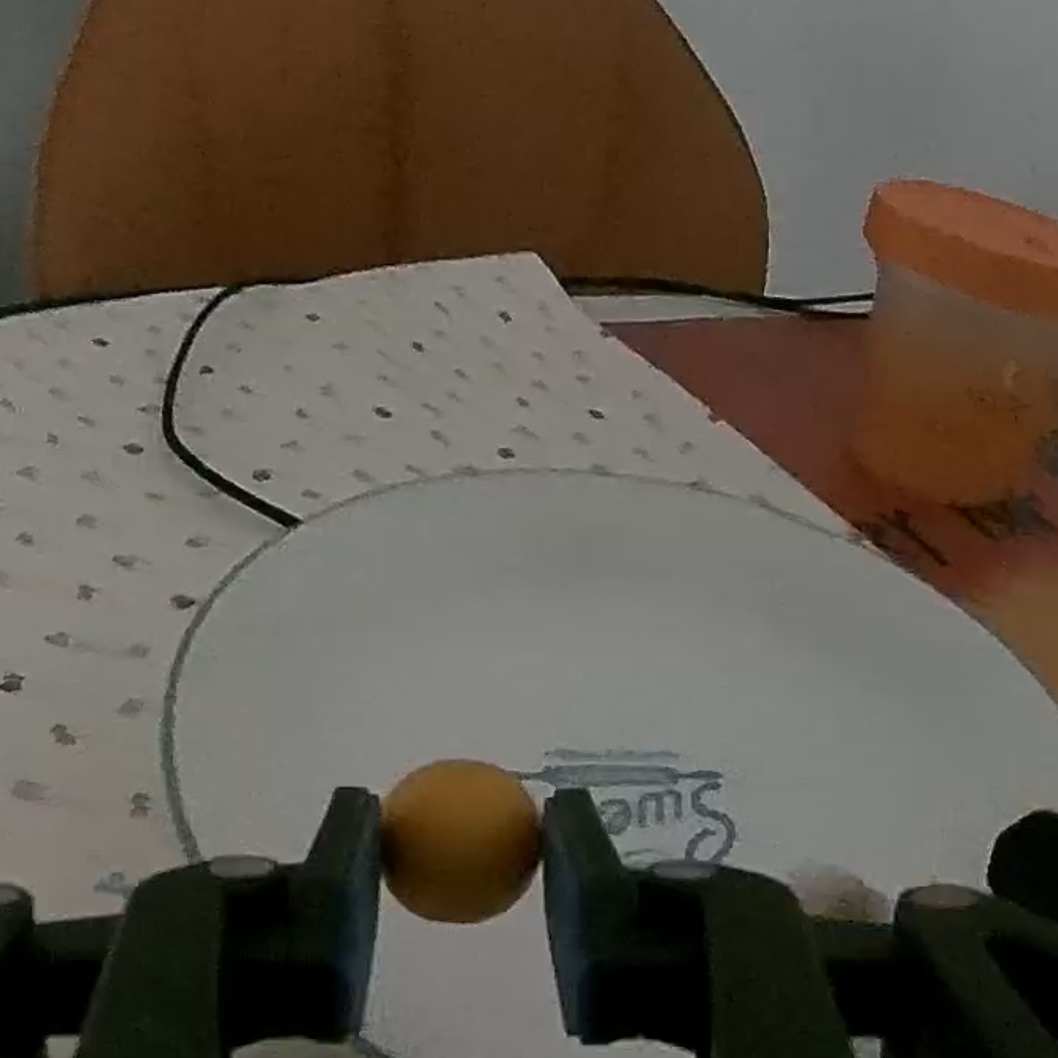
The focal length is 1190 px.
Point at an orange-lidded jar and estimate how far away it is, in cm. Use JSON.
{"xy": [988, 289], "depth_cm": 37.8}
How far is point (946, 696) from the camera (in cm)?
27.7
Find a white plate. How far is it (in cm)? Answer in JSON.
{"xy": [760, 691], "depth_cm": 29.7}
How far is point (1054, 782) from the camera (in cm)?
24.1
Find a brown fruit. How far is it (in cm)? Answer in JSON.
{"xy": [459, 820], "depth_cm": 13.9}
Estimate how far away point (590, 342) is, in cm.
49.8
